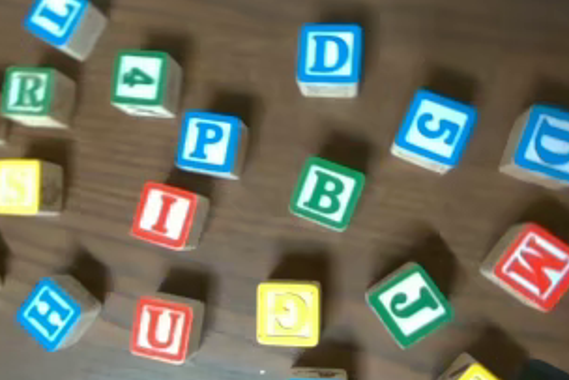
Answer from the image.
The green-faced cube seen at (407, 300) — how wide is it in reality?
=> 30 mm
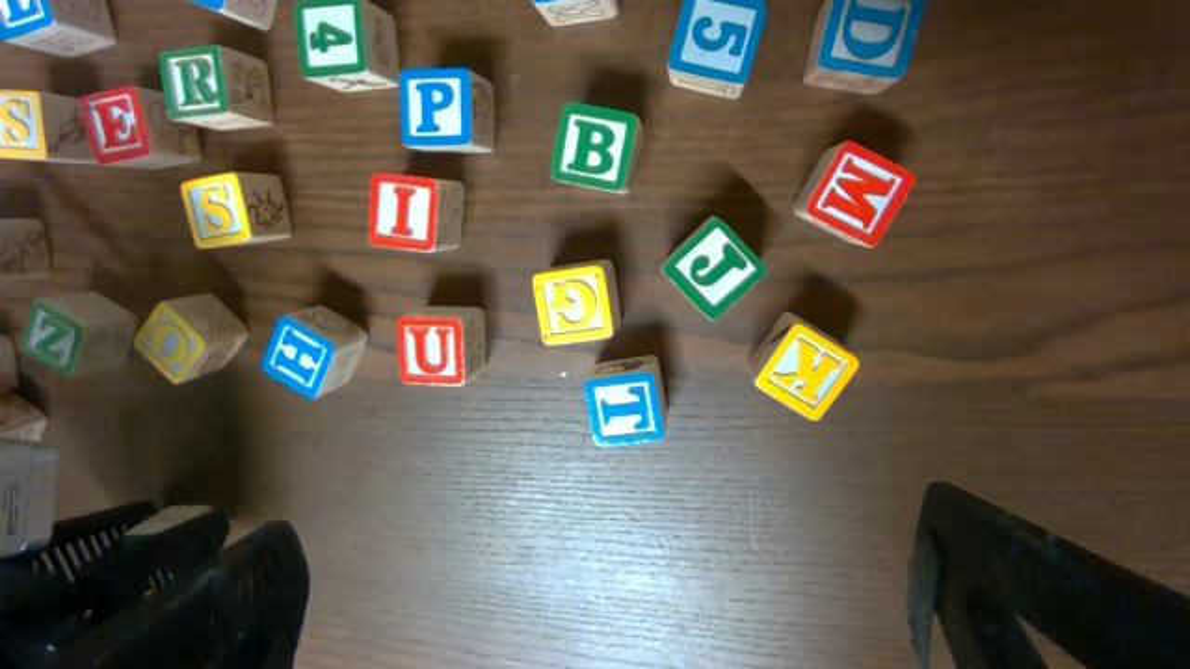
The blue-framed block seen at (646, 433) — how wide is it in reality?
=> 31 mm
